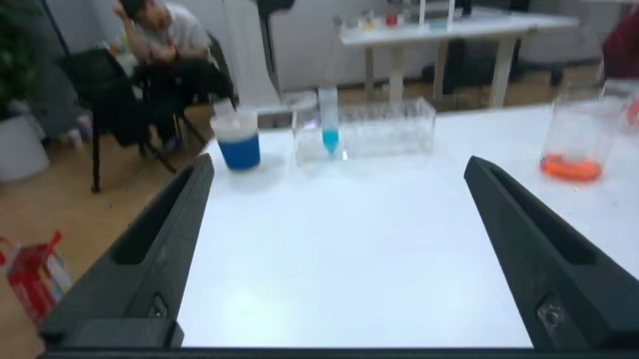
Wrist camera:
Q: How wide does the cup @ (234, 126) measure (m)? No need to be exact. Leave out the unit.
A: 0.06
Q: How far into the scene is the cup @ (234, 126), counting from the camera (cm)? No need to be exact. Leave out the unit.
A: 50
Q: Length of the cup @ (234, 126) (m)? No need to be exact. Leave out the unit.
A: 0.10
